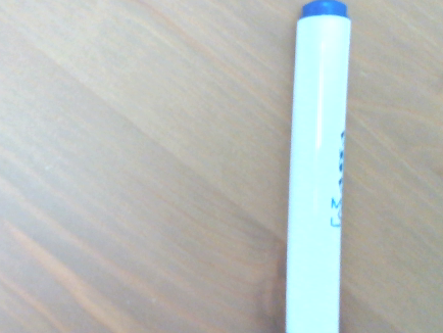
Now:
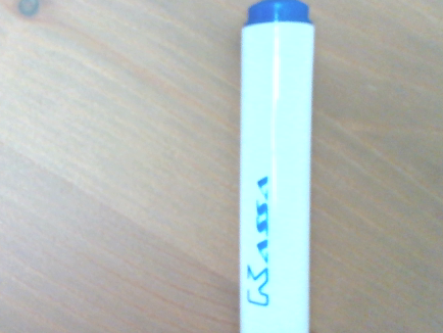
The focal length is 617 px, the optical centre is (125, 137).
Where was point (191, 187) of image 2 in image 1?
[222, 134]
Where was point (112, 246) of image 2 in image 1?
[158, 173]
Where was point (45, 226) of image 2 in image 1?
[108, 152]
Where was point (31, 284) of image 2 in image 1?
[93, 195]
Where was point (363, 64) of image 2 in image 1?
[359, 56]
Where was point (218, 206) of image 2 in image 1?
[241, 151]
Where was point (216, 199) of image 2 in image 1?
[240, 146]
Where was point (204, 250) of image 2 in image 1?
[227, 183]
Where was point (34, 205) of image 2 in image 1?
[102, 135]
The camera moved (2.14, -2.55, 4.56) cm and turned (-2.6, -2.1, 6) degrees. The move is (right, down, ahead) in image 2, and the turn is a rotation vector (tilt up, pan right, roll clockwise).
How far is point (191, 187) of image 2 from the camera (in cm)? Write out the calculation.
Match in image 1: (222, 134)
Lens distortion: small
Without the rotation = (222, 134) rotated by (2.6, 2.1, -6) degrees = (243, 95)
Disparity in y = 95 - 187 = -92 px
Pixels from centre = 95 - 137 = -42 px
Depth = (focal length * move down - pixels from centre * move ahead) / disparity = (617 * (-2.55) - (-42) * 4.56) / (-92) = (-1573.35 - (-191.52)) / (-92) = -1381.83 / (-92) = 15.0 cm
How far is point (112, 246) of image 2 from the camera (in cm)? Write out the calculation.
Match in image 1: (158, 173)
Lens distortion: small
Without the rotation = (158, 173) rotated by (2.6, 2.1, -6) degrees = (183, 140)
Disparity in y = 140 - 246 = -106 px
Pixels from centre = 140 - 137 = 3 px
Depth = (focal length * move down - pixels from centre * move ahead) / disparity = (617 * (-2.55) - 3 * 4.56) / (-106) = (-1573.35 - 13.68) / (-106) = -1587.03 / (-106) = 15.0 cm
